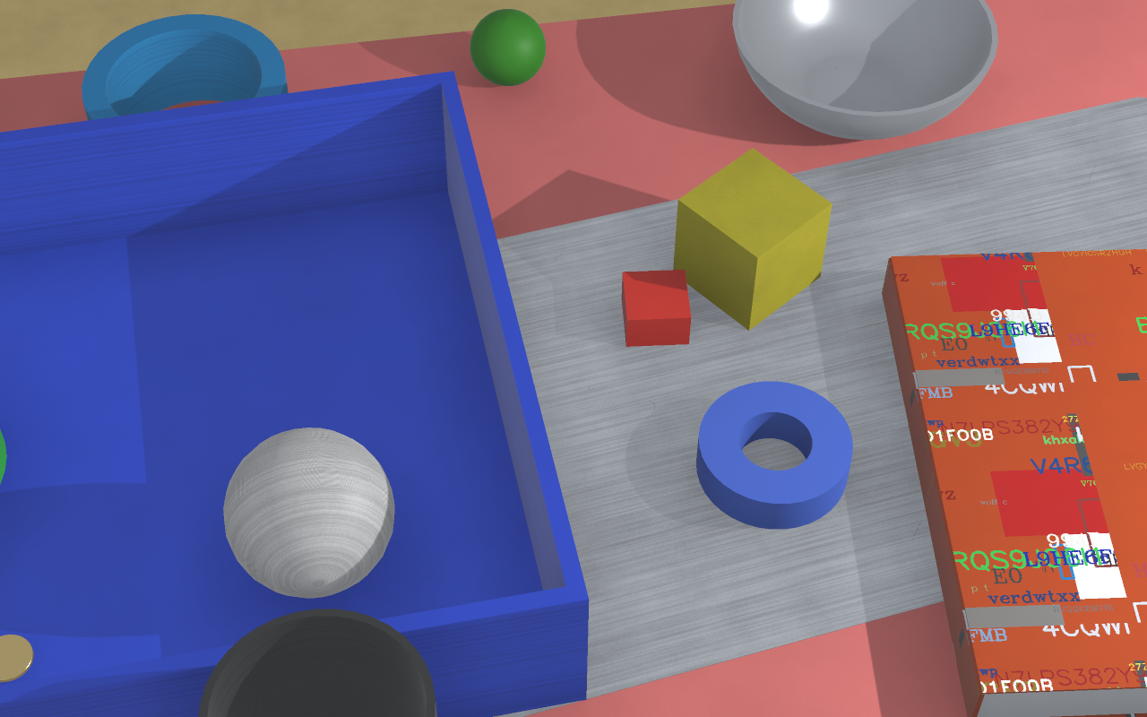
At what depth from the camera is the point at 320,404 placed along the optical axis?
85.5cm

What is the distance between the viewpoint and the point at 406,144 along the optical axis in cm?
91.2

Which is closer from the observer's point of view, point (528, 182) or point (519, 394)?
point (519, 394)

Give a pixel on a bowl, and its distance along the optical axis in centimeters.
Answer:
(866, 60), 100.5 centimeters

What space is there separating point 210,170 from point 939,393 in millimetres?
356

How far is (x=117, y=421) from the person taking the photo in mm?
848

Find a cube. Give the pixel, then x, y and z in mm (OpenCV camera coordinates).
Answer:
[751,237], at (81, -55, 857)

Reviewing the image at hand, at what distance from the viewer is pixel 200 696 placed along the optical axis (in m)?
0.70

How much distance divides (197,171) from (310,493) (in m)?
0.22

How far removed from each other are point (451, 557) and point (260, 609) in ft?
0.27

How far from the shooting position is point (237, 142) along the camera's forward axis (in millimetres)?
888

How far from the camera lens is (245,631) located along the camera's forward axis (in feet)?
2.55

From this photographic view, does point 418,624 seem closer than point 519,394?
Yes

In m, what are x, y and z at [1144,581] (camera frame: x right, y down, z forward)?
(0.233, 0.091, 0.770)

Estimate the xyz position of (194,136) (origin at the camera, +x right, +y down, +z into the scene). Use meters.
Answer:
(-0.176, -0.103, 0.880)

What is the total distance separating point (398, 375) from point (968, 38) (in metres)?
0.35

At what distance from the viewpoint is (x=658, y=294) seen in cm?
87.7

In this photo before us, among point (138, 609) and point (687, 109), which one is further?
point (687, 109)

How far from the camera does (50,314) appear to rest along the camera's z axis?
888 mm
